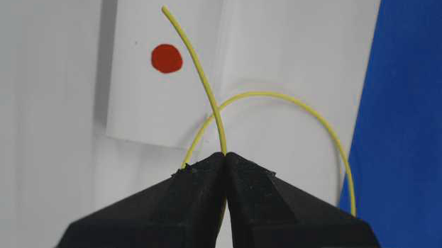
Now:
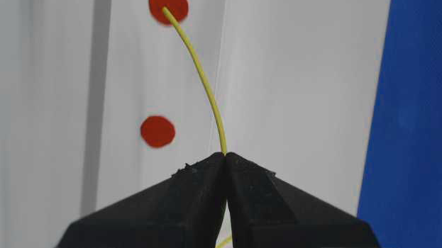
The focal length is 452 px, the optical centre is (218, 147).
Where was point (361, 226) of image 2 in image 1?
on the gripper
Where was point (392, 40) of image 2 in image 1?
out of view
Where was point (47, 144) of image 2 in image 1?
out of view
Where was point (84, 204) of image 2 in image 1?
[103, 29]
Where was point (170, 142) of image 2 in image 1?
out of view
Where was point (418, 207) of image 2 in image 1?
[425, 44]
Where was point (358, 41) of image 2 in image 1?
out of view
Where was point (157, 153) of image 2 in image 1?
out of view
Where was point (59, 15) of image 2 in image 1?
out of view
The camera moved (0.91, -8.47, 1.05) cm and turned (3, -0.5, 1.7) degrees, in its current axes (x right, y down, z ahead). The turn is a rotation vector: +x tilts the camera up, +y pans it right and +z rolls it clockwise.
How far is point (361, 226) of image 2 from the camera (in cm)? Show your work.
Match in image 1: it moves with the camera, so can't triangulate
Estimated depth ≈ 7.6 cm
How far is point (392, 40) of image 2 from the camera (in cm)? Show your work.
Match in image 1: out of view, so can't triangulate
Estimated depth ≈ 24.2 cm
